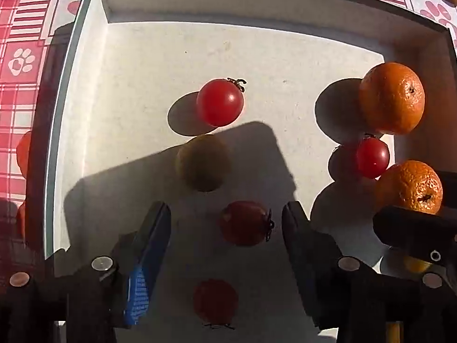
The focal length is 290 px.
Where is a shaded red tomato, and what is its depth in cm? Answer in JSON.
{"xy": [245, 223], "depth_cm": 12.1}
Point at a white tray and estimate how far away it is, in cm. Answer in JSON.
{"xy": [139, 1], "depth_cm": 14.2}
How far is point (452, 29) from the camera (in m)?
0.178
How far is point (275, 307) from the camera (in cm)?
13.2
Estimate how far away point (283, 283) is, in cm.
13.5
